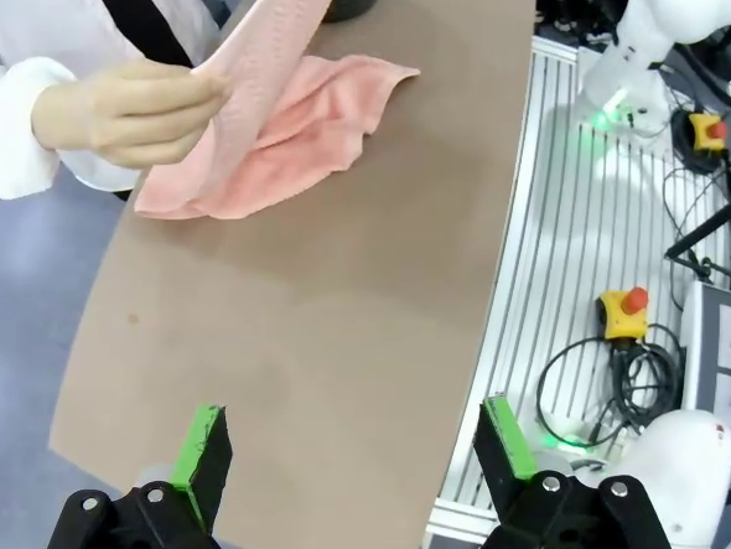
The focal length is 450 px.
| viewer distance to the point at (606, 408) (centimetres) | 65.3 |
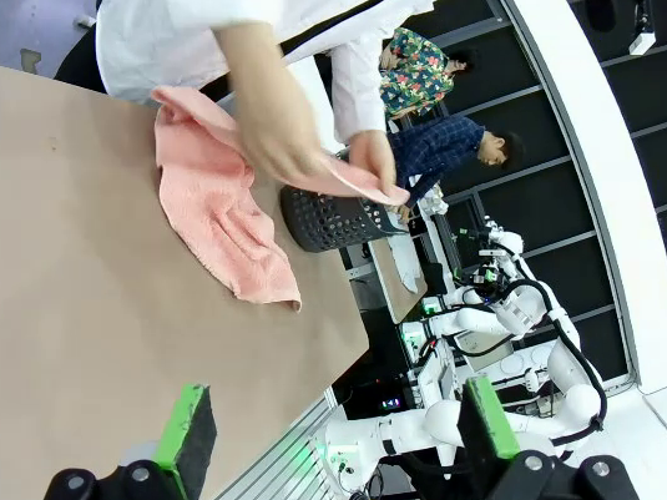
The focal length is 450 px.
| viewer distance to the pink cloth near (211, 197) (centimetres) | 79.2 |
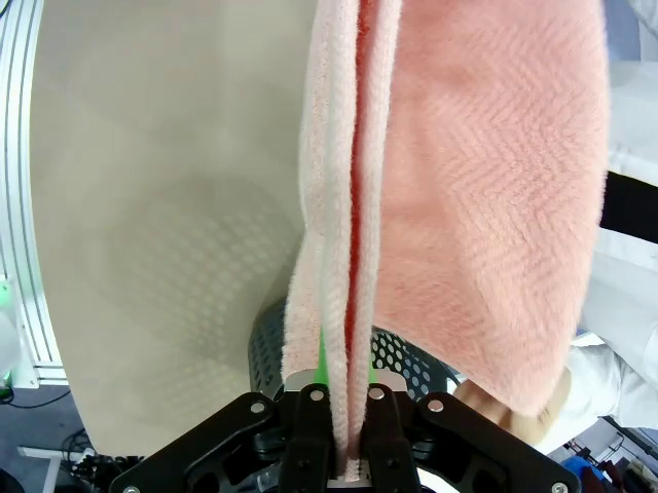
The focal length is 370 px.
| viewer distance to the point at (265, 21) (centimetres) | 41.8 |
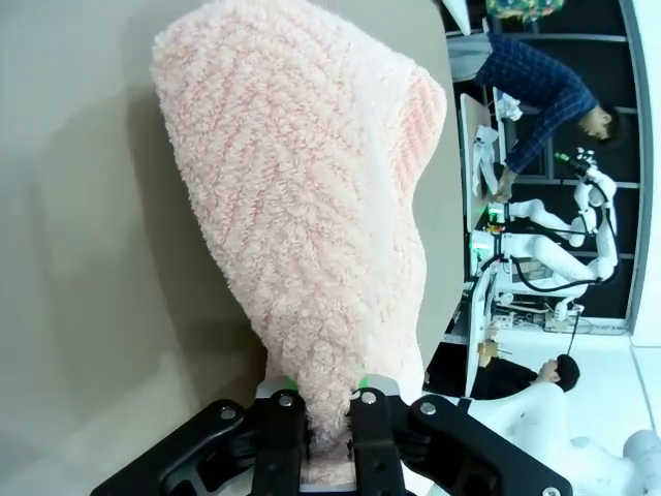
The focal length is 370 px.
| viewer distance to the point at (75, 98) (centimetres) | 10.2 |
